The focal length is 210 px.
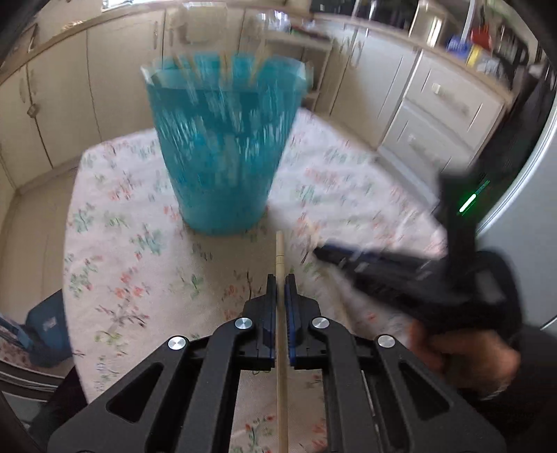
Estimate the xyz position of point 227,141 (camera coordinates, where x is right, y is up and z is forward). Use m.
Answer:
(-0.032, 0.055, 0.128)

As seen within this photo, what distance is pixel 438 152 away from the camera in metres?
0.549

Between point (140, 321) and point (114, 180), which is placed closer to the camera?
point (140, 321)

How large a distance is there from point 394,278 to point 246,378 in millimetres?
132

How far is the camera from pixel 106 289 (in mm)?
151

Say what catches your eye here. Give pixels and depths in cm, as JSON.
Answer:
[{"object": "floral cloth", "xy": [132, 265], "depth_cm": 17.5}, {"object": "teal basket", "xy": [222, 146], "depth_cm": 13.0}, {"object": "chopstick", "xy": [280, 260], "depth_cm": 14.4}]

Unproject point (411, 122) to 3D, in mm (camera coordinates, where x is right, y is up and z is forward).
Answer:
(490, 380, 601)

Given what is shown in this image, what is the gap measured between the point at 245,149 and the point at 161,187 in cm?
16.6

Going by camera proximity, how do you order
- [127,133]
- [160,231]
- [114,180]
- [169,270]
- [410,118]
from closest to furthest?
[169,270] < [160,231] < [114,180] < [410,118] < [127,133]

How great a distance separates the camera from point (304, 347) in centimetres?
6.8

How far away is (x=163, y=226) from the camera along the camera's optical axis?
212 millimetres

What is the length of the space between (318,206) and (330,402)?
0.245 meters

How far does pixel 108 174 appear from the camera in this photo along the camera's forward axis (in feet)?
0.774

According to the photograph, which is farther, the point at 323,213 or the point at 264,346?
the point at 323,213

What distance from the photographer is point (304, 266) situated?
21.5 centimetres

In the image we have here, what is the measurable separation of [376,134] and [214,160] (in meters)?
0.846

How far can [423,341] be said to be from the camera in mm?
128

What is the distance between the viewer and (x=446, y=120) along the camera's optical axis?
0.471 metres
